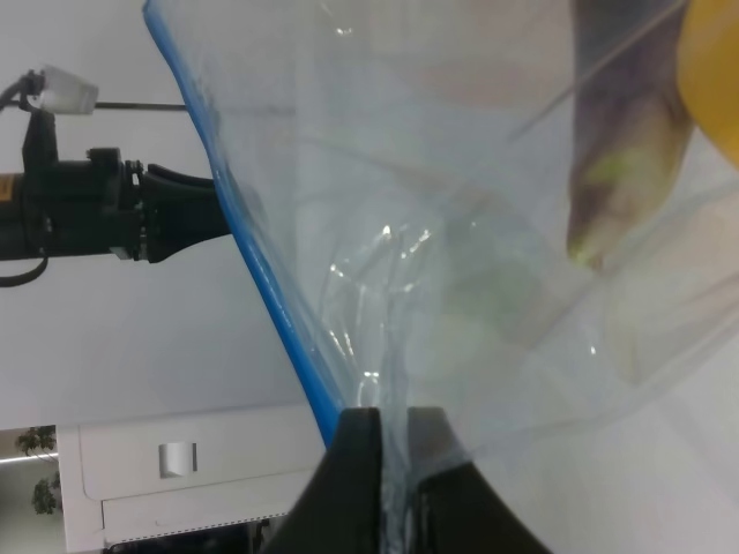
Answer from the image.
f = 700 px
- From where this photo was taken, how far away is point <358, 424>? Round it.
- 11 cm
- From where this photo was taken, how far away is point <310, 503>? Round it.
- 9 cm
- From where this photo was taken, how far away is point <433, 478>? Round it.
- 9 cm
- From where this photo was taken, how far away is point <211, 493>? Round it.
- 142 cm
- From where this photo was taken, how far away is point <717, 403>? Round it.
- 25 cm
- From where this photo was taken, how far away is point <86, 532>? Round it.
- 137 cm
